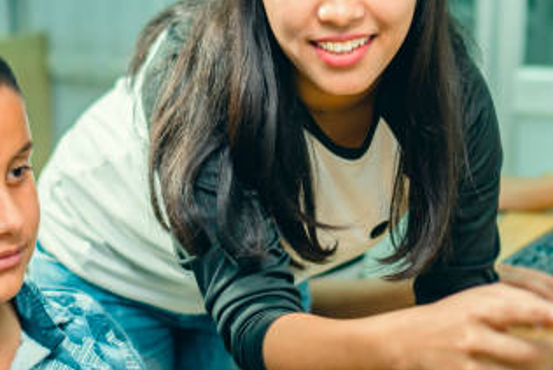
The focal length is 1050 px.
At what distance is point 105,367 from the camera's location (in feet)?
3.35

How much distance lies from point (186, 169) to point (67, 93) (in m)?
2.11

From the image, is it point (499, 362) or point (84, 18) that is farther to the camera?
point (84, 18)

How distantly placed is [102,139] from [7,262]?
0.38 metres

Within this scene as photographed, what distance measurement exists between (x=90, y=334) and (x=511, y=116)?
5.92ft

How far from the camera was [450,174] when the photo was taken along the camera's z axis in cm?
110

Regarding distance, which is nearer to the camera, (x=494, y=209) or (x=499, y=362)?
(x=499, y=362)

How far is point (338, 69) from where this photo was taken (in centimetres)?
101

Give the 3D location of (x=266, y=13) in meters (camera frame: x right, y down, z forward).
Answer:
(-0.01, -0.17, 1.06)

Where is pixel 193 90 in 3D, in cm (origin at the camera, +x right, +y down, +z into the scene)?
(-8, -9, 106)

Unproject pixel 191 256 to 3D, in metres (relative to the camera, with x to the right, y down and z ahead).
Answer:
(-0.08, 0.07, 1.02)

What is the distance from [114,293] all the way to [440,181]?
0.46 meters

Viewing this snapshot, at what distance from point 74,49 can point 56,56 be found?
0.17 ft

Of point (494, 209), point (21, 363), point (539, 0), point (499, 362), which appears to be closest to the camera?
point (499, 362)

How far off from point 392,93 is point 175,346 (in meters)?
0.50

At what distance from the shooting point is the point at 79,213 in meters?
1.33

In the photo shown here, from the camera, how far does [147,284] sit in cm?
130

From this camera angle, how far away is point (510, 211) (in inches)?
70.1

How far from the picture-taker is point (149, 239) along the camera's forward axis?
4.14ft

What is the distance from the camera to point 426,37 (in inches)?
43.2

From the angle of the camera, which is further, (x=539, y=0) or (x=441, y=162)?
(x=539, y=0)

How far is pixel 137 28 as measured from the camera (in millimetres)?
2935

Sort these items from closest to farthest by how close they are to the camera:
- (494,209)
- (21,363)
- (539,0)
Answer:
(21,363) < (494,209) < (539,0)
